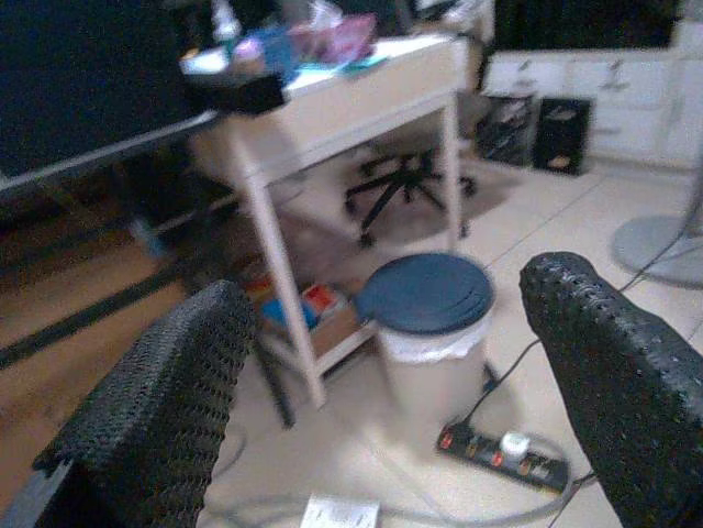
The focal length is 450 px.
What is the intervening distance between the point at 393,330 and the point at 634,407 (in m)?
0.76

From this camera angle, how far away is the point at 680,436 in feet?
0.19

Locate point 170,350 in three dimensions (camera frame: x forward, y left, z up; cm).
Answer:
(6.9, 2.8, -1.3)

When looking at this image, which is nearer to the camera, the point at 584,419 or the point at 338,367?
the point at 584,419

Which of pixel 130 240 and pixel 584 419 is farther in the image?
pixel 130 240

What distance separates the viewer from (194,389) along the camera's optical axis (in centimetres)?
7.2

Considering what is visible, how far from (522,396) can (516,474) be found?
0.20m

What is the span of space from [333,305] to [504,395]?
0.45m

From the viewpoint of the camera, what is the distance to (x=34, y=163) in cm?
54.9

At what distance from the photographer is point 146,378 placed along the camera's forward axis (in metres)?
0.06

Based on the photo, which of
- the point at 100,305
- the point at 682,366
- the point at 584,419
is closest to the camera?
the point at 682,366

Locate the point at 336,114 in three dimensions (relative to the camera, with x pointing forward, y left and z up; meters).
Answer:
(0.831, 0.033, 0.274)

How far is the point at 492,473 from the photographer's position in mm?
872

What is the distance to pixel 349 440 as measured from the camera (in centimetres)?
97.7

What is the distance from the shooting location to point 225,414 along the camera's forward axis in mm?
88

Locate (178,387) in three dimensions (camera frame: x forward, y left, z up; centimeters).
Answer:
(6.6, 2.6, -1.9)

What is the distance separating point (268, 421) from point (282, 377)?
13.1 cm

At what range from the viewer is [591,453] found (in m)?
0.08

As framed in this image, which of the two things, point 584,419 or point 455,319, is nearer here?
point 584,419

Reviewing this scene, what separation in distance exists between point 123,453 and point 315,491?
37.39 inches

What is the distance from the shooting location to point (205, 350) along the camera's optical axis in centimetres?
7.7

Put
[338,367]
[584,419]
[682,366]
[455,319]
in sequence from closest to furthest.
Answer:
1. [682,366]
2. [584,419]
3. [455,319]
4. [338,367]

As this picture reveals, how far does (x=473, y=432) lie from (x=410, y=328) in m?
0.30
